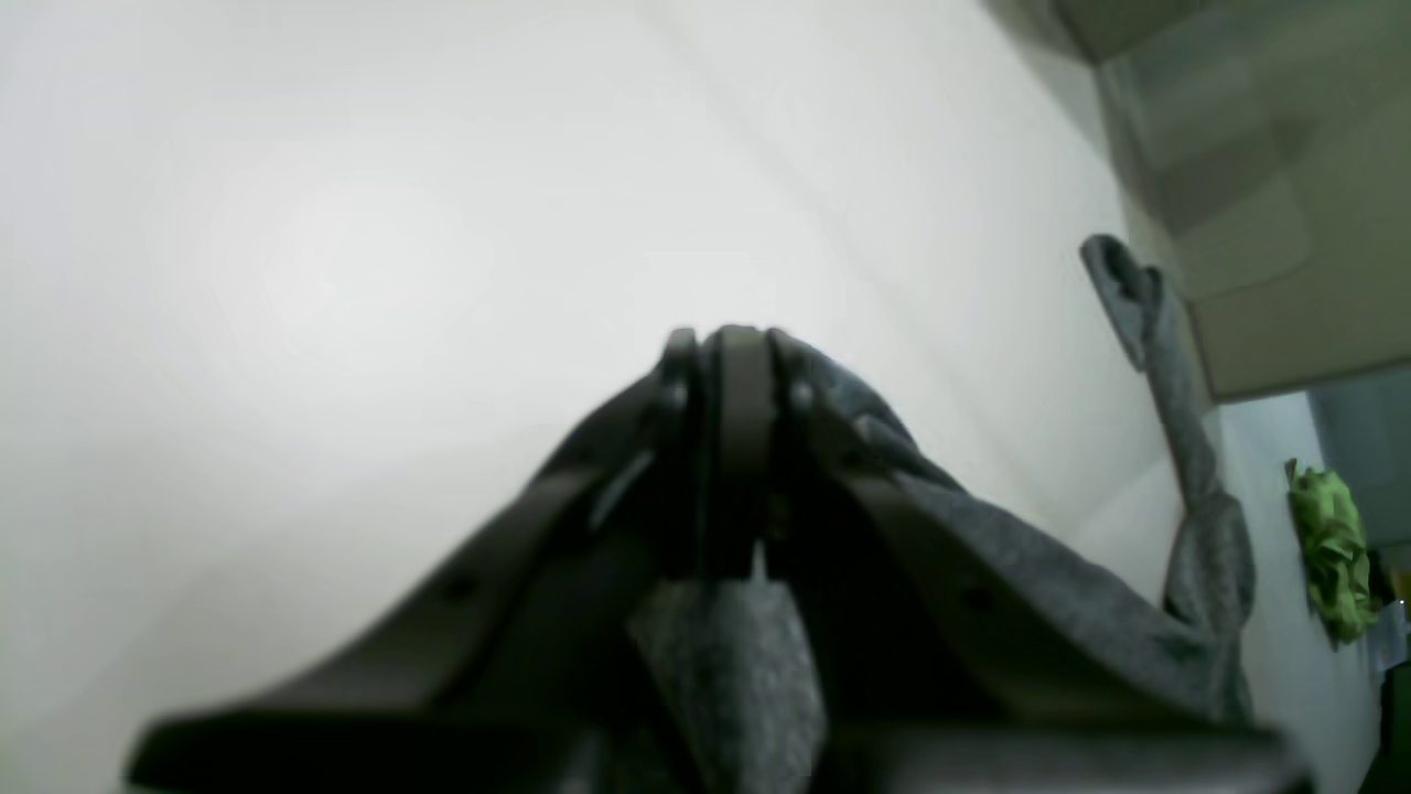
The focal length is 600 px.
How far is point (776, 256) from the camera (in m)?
0.20
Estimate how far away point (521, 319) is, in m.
0.14
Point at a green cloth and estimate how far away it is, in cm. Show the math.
Position in the image: (1320, 497)
Endpoints: (1318, 471), (1352, 640)
Span in pixels = √((1352 - 1318)² + (640 - 471)²) = 172 px
Real span ≈ 19.3 cm
Depth = focal length · real span / span in pixels = 600 · 19.3 / 172 = 67.3 cm
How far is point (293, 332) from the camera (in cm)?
11.1
